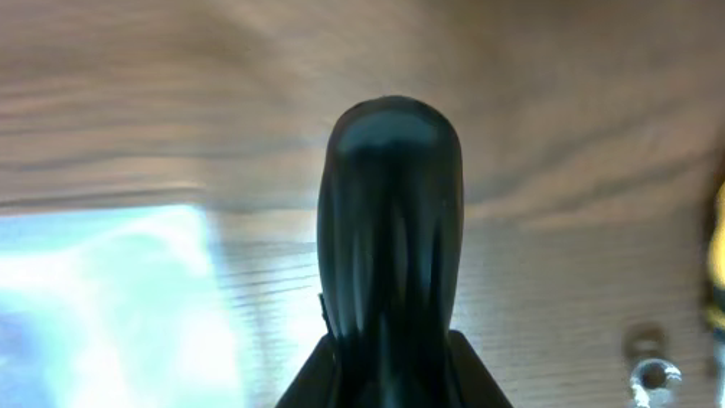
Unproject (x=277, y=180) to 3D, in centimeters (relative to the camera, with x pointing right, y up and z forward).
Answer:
(-3.6, 1.0, 20.4)

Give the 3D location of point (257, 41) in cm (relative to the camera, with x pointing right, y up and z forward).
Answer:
(-4.2, 6.5, 18.9)

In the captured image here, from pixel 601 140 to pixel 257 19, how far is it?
14.5cm

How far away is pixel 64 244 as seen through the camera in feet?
0.735

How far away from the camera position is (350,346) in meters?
0.079

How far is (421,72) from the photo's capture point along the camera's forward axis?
18.3cm

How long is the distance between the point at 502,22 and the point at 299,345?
168 millimetres

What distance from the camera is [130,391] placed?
0.798ft

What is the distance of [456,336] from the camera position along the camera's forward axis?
0.088 meters

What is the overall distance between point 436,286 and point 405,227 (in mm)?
13

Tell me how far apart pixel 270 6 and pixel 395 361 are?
15.5cm

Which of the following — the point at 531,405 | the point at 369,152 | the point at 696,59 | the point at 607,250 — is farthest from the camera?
the point at 531,405

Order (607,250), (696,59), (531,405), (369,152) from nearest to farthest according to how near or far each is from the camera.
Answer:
(369,152) < (696,59) < (607,250) < (531,405)

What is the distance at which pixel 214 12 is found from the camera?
188mm

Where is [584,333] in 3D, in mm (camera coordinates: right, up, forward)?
(100, -58, 204)

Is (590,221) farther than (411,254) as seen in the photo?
Yes

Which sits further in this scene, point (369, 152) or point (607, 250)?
point (607, 250)

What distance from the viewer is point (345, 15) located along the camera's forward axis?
18.1 cm

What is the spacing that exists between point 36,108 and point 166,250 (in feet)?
0.272

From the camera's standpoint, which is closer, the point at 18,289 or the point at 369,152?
the point at 369,152

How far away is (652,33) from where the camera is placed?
167mm

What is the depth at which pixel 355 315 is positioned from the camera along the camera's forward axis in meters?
0.078

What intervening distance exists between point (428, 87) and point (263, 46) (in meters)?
0.069
